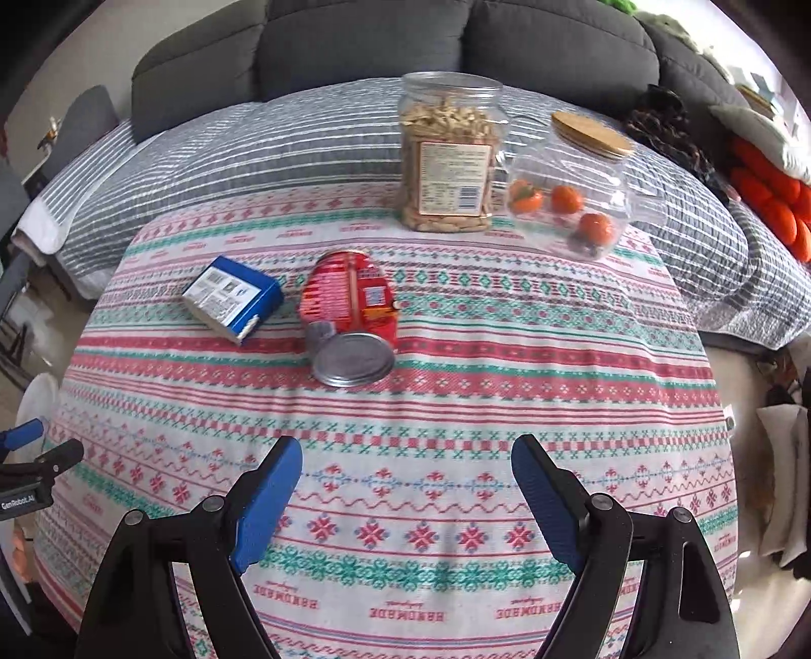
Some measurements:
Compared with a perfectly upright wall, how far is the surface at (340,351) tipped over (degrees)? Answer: 8°
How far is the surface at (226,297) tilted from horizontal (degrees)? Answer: 4°
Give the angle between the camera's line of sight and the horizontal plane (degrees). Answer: 54°
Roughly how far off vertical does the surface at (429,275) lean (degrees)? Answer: 90°
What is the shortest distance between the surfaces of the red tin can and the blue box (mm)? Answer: 41 mm
